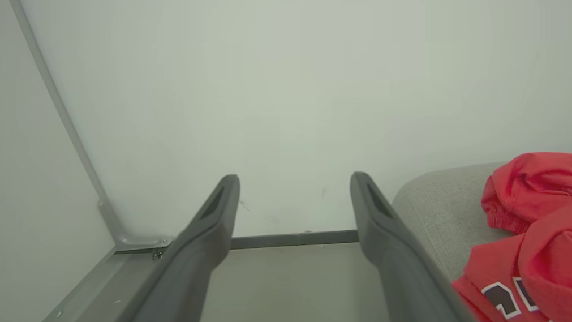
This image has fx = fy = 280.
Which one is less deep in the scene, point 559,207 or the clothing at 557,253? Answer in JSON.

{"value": "clothing at 557,253"}

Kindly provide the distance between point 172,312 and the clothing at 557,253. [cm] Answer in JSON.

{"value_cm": 29.0}

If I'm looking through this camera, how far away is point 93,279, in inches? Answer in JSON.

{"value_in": 34.0}

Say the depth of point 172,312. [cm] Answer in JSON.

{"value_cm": 6.0}

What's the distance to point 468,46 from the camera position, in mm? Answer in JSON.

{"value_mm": 661}

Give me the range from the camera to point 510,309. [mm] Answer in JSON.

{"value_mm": 231}

